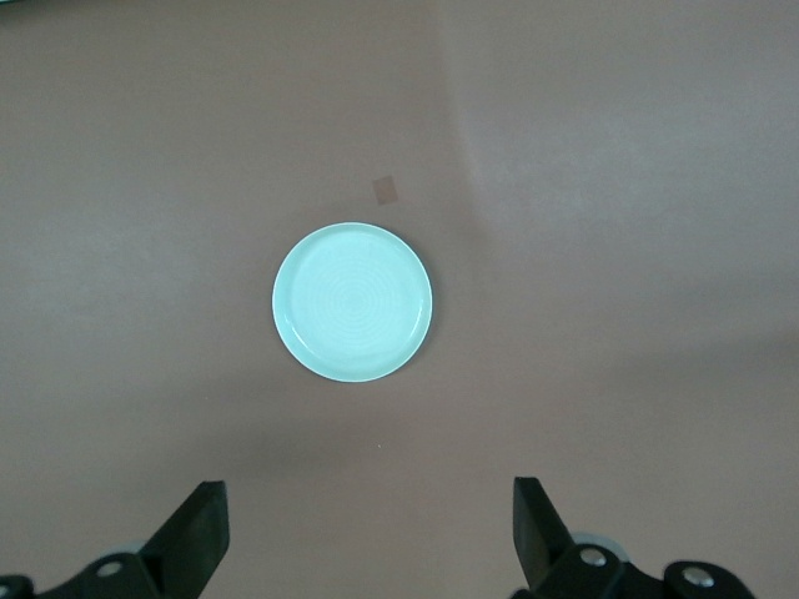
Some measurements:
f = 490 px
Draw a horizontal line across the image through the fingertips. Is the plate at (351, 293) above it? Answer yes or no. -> Yes.
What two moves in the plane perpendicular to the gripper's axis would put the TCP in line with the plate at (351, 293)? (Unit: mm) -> Move 52 mm to the left and 39 mm up.
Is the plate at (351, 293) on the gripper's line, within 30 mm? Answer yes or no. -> no
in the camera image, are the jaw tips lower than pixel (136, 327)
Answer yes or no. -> Yes.
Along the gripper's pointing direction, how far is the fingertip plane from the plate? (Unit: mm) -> About 414 mm, forward only.
